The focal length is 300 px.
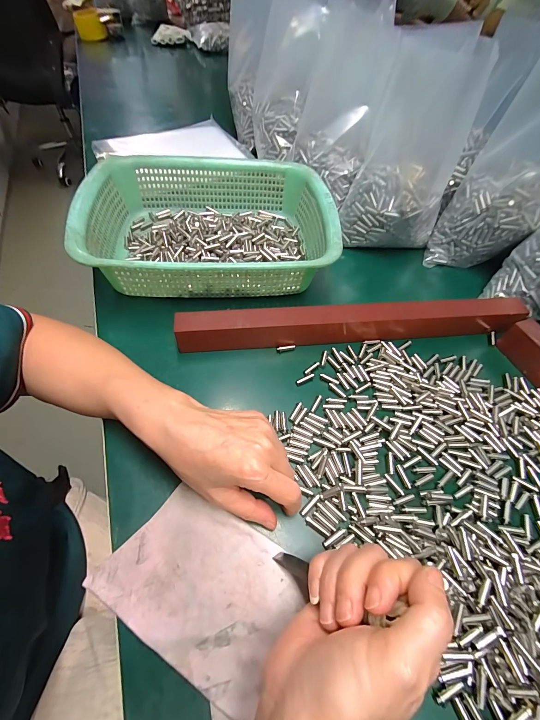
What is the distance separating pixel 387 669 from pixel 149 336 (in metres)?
0.323

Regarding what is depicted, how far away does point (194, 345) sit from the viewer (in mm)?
325

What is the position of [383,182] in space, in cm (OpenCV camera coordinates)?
(15.0, -23.5, 40.1)

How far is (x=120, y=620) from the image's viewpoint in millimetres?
202

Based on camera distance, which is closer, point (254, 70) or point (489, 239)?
point (489, 239)

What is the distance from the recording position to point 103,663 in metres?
0.249

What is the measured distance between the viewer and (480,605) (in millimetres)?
209

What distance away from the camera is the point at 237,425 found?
0.229 m

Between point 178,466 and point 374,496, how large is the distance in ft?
0.538

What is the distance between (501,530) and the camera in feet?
0.812

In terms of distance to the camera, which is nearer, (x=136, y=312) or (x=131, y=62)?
(x=136, y=312)

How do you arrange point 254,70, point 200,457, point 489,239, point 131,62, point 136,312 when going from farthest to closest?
point 131,62 > point 254,70 > point 489,239 > point 136,312 > point 200,457

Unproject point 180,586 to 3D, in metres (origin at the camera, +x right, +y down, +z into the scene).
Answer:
(-0.064, 0.162, 0.217)

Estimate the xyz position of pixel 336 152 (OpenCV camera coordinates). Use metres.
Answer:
(0.102, -0.316, 0.462)

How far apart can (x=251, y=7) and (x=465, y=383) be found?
67.5cm

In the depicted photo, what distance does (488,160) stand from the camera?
1.262 feet

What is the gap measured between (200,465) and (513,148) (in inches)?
19.12

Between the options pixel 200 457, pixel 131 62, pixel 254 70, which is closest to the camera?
pixel 200 457

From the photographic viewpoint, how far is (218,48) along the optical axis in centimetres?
95.9

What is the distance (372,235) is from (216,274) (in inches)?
9.53

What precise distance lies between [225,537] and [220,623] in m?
0.051

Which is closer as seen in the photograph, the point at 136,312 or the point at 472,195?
the point at 136,312

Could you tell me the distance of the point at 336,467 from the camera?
0.269 meters
